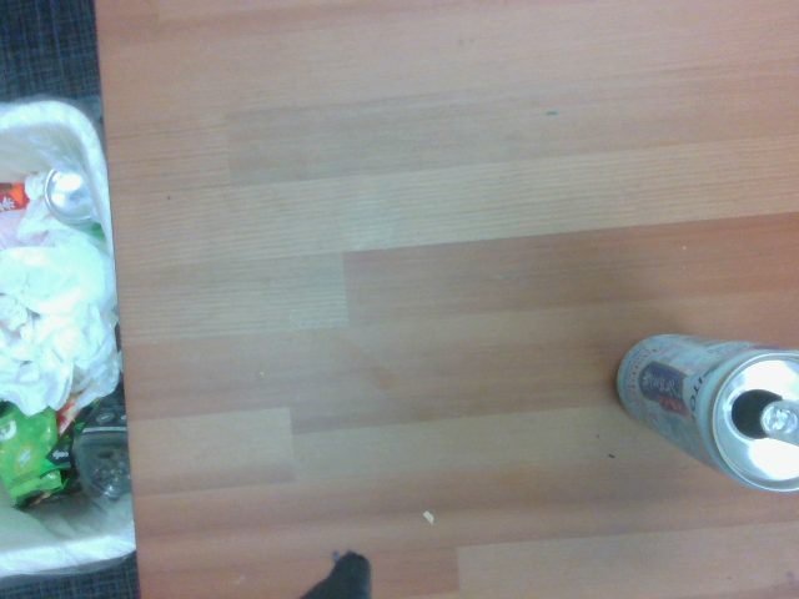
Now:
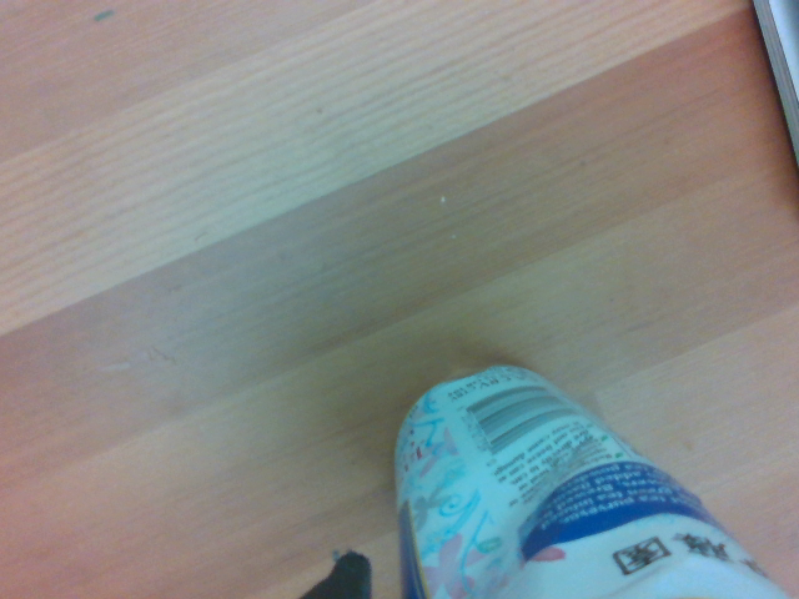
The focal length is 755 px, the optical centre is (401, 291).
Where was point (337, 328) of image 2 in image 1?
[608, 294]
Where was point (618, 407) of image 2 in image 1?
hidden
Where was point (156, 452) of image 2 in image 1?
[500, 323]
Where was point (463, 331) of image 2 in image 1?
[672, 317]
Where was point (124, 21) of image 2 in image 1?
[559, 118]
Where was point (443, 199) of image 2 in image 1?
[684, 248]
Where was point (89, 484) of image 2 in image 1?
[463, 327]
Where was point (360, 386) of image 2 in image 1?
[610, 326]
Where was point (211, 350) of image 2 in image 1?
[543, 283]
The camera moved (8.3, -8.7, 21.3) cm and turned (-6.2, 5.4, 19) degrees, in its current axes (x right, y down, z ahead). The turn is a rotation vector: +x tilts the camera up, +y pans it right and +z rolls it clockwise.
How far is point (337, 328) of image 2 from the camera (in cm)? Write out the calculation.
Same point in image 1: (608, 294)
Lens distortion: small
Corrected for the turn = (608, 294) rotated by (6.2, -5.4, -19) degrees = (513, 159)
Parallax in x = 513 - 337 = 176 px
Pixels from centre = 513 - 401 = 112 px
Depth = (focal length * move right - pixels from centre * move ahead) / parallax = (755 * 8.3 - 112 * 21.3) / 176 = (6266.5 - 2385.6) / 176 = 3880.9 / 176 = 22.1 cm
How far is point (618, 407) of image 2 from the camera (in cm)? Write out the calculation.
Same point in image 1: hidden, so can't triangulate
Estimated depth: about 23.1 cm
